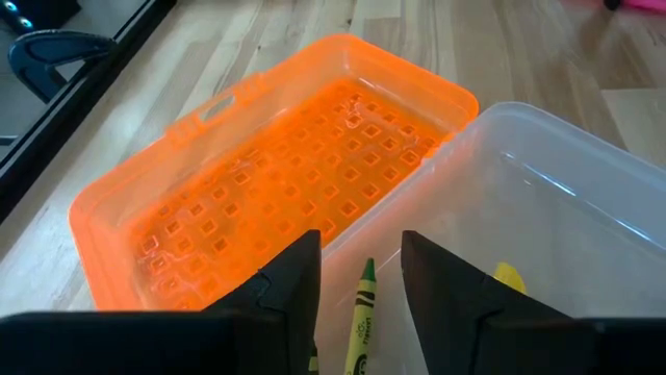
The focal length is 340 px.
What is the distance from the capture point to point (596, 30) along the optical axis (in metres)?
0.26

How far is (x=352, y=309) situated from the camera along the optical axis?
159mm

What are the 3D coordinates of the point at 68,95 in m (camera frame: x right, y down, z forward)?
(-0.240, -0.085, 0.299)

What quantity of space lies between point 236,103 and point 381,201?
134 mm

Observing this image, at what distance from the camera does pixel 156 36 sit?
37.4 centimetres

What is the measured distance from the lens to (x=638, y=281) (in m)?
0.15

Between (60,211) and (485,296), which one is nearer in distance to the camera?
(485,296)

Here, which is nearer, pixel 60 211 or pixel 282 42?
pixel 60 211

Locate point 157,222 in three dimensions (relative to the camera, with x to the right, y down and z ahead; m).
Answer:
(-0.113, 0.021, 0.213)

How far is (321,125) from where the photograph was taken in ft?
0.78

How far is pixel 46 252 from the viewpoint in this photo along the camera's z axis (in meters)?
0.22

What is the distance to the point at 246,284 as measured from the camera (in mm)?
70

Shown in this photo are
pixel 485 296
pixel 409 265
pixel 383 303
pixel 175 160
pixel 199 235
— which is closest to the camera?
pixel 485 296

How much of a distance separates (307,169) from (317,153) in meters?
0.01

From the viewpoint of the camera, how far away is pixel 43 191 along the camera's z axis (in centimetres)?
25.3

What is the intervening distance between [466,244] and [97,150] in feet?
0.94

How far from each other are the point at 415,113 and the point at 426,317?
0.17 m

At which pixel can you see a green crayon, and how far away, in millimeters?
(363,317), 152 millimeters
